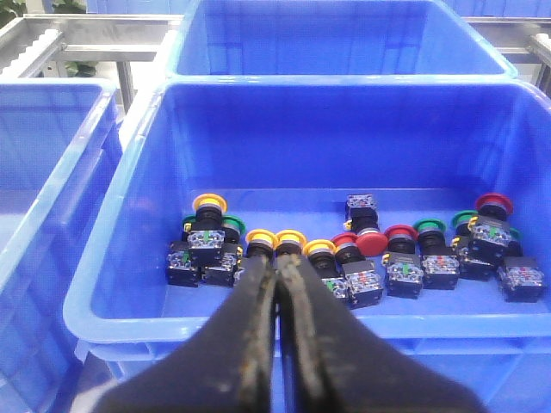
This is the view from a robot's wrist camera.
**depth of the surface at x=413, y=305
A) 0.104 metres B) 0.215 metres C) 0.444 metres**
C

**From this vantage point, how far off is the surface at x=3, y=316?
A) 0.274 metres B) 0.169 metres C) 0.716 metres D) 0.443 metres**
A

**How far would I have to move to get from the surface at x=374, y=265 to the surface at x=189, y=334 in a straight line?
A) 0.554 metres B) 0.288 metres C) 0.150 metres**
B

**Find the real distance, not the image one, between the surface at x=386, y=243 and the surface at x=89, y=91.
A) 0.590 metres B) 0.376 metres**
B

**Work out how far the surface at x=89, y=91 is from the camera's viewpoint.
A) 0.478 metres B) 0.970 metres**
A

